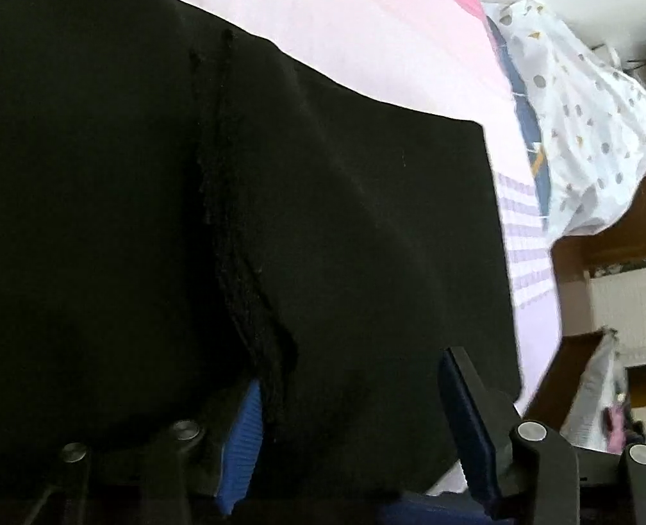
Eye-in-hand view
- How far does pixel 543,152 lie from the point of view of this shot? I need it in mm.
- Approx. 652 millimeters.
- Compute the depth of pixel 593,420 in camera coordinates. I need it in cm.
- Approx. 105.0 centimeters.
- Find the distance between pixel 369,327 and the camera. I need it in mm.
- Approx. 142 millimeters.
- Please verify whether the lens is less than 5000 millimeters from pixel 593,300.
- Yes.
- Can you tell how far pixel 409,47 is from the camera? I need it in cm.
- Approx. 27.5 centimeters.
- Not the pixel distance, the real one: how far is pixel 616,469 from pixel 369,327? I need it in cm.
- Approx. 9.7 centimeters.
